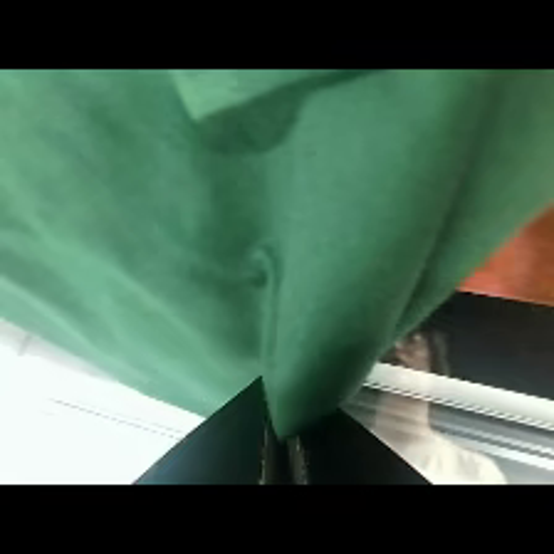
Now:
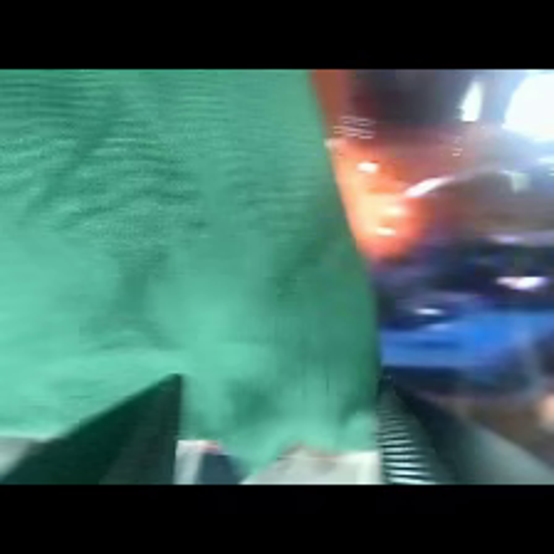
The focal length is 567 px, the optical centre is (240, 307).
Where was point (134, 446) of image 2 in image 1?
on the gripper
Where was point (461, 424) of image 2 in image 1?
on the gripper
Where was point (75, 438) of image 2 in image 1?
on the gripper
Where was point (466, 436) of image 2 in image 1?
on the gripper
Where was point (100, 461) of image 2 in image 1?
on the gripper
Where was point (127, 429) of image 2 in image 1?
on the gripper
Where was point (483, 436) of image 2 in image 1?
on the gripper
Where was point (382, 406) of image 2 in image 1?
on the gripper
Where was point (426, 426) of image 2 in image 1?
on the gripper
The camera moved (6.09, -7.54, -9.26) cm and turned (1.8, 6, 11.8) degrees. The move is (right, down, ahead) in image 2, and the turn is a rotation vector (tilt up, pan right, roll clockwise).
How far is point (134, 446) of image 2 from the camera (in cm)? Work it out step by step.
In image 1: it moves with the camera, so can't triangulate
Estimated depth ≈ 12.1 cm
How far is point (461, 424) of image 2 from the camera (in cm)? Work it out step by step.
In image 1: it moves with the camera, so can't triangulate
Estimated depth ≈ 12.7 cm
